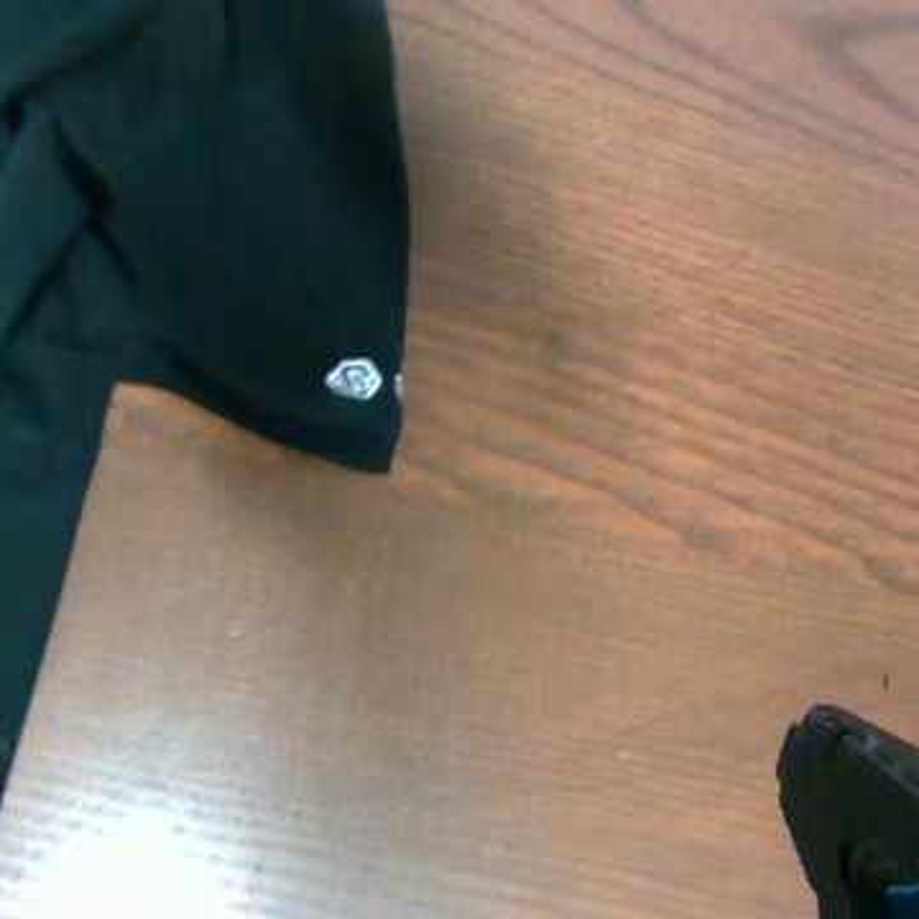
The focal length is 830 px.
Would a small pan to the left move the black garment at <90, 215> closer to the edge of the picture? no
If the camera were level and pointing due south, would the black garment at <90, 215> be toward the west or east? east
